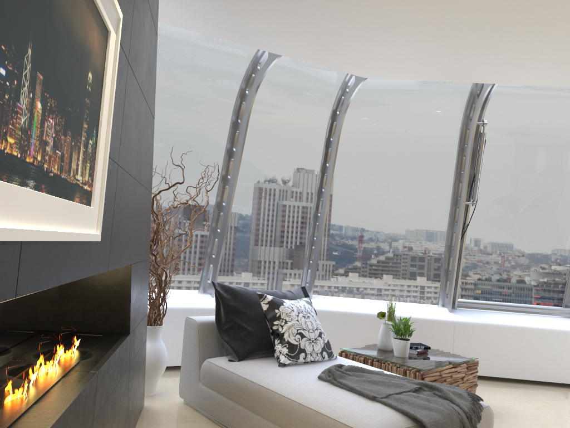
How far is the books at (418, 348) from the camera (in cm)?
464.7
